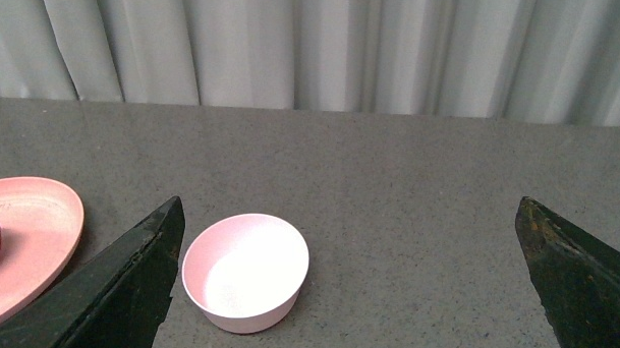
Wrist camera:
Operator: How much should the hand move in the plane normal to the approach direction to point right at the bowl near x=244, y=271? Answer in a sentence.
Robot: It's 77 mm to the left and 290 mm down in the gripper's frame.
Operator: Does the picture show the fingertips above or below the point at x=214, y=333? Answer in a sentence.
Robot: In the picture, the fingertips are above the point at x=214, y=333.
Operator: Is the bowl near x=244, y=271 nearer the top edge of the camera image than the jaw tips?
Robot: No.
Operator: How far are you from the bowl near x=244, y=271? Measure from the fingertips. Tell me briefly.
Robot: 369 mm in a straight line.
